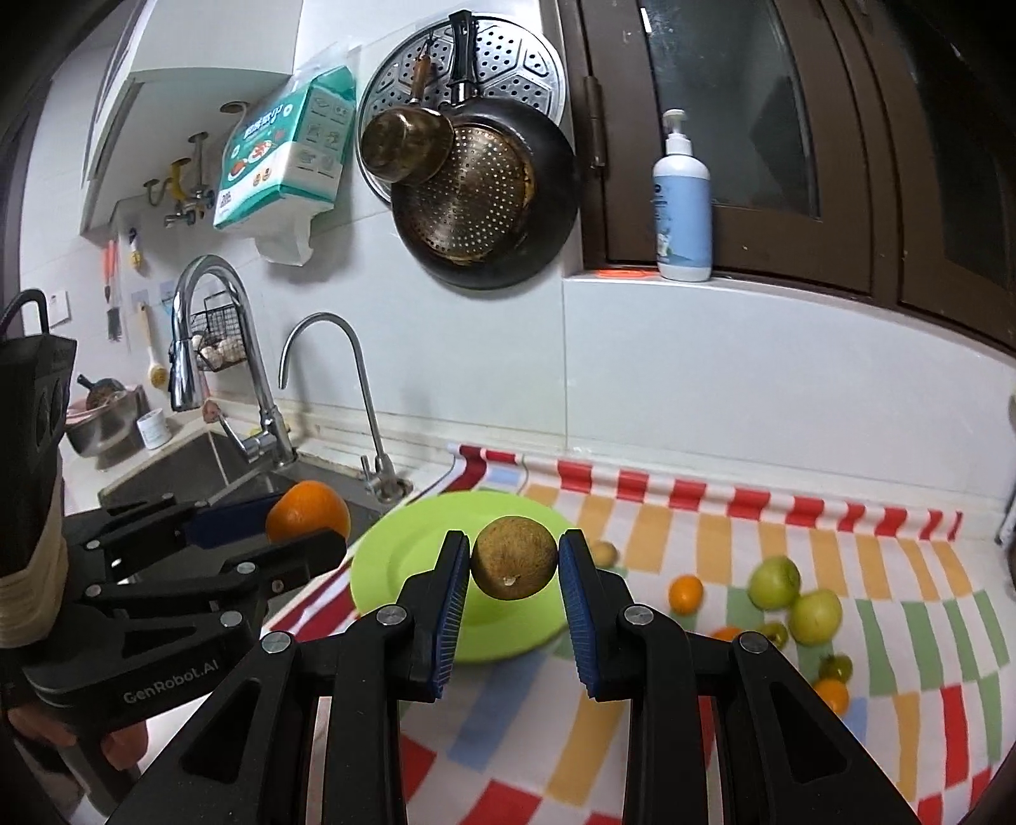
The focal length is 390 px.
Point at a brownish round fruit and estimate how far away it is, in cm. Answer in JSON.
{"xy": [513, 562], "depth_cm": 10.9}
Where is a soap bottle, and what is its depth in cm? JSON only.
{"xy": [682, 202], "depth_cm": 30.8}
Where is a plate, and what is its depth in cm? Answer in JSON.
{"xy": [404, 542], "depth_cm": 38.1}
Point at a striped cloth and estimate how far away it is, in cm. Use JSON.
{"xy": [513, 745], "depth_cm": 20.3}
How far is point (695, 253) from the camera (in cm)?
33.2
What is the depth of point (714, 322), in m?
0.345
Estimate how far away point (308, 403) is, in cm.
68.0
